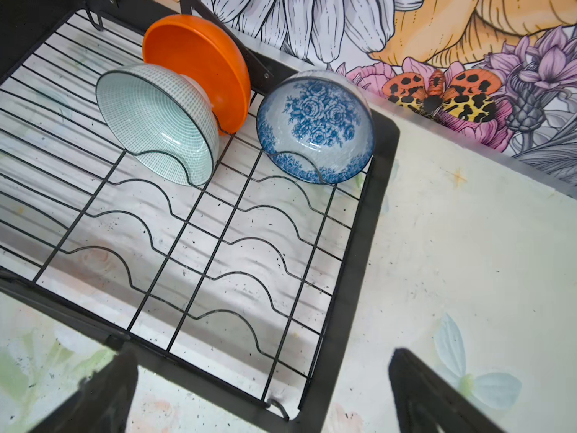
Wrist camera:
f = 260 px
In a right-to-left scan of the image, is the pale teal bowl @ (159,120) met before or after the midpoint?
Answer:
after
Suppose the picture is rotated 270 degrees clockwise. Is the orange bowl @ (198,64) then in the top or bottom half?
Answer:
bottom
